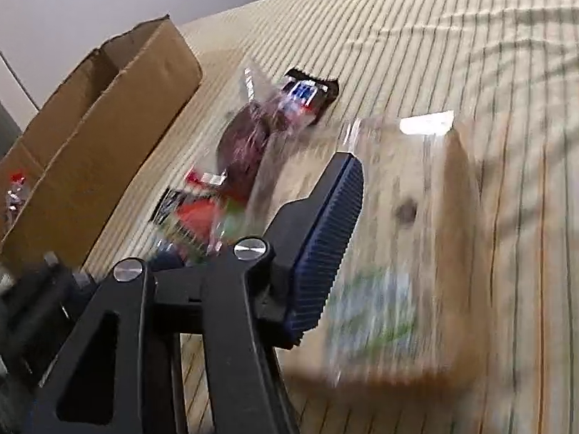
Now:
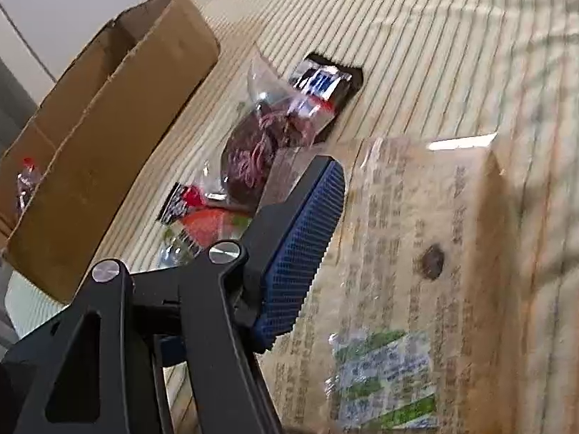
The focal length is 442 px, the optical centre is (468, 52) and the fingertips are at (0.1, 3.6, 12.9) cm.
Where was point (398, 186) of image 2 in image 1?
[376, 152]
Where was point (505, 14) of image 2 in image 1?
[462, 30]
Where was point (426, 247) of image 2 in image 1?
[402, 199]
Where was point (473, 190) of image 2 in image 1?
[439, 156]
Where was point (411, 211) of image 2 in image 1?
[388, 172]
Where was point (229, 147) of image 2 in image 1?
[227, 136]
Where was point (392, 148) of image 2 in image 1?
[370, 123]
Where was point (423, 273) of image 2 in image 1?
[400, 220]
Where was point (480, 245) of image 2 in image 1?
[446, 197]
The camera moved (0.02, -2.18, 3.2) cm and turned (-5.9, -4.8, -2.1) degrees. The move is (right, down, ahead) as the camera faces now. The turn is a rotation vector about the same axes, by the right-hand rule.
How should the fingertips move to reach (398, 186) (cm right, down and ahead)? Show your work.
Same point in image 1: (376, 152)
Lens distortion: small
Corrected for the turn = (376, 152) rotated by (5.9, 4.8, 2.1) degrees = (413, 101)
Disparity in y = 101 - 186 = -85 px
Pixels from centre = 101 - 52 = 49 px
Depth = (focal length * move down - pixels from centre * move ahead) / disparity = (442 * (-2.18) - 49 * 3.2) / (-85) = (-963.56 - 156.8) / (-85) = -1120.36 / (-85) = 13.2 cm
Right of the camera ≈ -2.2 cm
Down from the camera ≈ 4.2 cm
From the fingertips = (right, down, depth) - fingertips = (-2.2, 4.2, 13.2) - (0.1, 3.6, 12.9) = (-2.3, 0.6, 0.3) cm
Would the fingertips close on that exact spot? maybe
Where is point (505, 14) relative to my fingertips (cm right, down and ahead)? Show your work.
Same point in image 1: (462, 30)
Lens distortion: small
Corrected for the turn = (462, 30) rotated by (5.9, 4.8, 2.1) degrees = (501, -16)
Disparity in y = -16 - 14 = -30 px
Pixels from centre = -16 - 52 = -68 px
Depth = (focal length * move down - pixels from centre * move ahead) / disparity = (442 * (-2.18) - (-68) * 3.2) / (-30) = (-963.56 - (-217.6)) / (-30) = -745.96 / (-30) = 24.9 cm
Right of the camera = (x - centre x) * depth / focal length = (505 - 468) * 24.9 / 442 = 2.1 cm
Down from the camera = (y - centre y) * depth / focal length = (14 - 52) * 24.9 / 442 = -2.1 cm
From the fingertips = (right, down, depth) - fingertips = (2.1, -2.1, 24.9) - (0.1, 3.6, 12.9) = (2.0, -5.7, 12.0) cm
Would the fingertips close on that exact spot? no
